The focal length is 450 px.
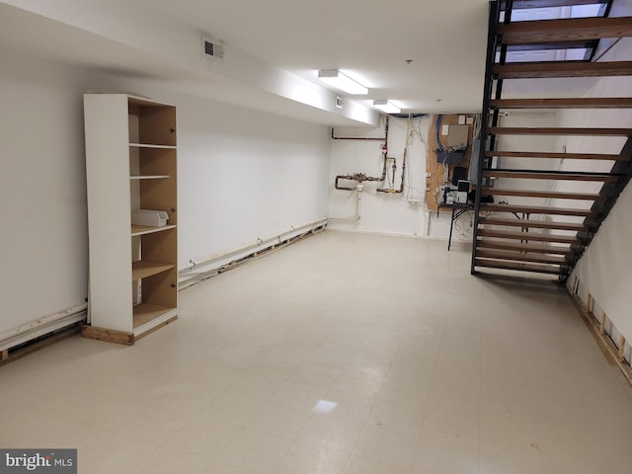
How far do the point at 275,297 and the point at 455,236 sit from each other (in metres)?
4.93

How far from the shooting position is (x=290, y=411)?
263 centimetres

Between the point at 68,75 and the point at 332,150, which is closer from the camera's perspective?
the point at 68,75

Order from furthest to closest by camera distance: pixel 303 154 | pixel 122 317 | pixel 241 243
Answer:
pixel 303 154, pixel 241 243, pixel 122 317

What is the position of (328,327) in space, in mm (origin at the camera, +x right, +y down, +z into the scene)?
(110, 807, 4012)

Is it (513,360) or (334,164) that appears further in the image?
(334,164)

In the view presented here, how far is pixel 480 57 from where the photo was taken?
12.9 feet

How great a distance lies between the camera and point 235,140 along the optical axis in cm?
580

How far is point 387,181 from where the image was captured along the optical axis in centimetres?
895

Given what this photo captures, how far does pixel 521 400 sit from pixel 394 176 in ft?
21.1

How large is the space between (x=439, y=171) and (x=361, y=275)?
3.59m

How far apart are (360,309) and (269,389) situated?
1.82 metres

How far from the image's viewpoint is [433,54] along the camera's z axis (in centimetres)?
391

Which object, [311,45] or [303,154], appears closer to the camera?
[311,45]

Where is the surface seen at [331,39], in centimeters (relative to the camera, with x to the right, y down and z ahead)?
(12, -156, 356)

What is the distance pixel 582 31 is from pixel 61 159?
363 centimetres

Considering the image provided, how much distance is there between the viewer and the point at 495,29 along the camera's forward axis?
281cm

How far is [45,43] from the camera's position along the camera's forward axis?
2758mm

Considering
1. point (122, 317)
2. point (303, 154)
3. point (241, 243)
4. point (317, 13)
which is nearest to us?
point (317, 13)

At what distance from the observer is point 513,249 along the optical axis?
5438 millimetres

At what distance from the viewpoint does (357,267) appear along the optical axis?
20.7ft

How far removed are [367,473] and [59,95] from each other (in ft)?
10.7

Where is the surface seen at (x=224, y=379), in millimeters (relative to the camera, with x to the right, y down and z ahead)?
(-608, 949, 2986)
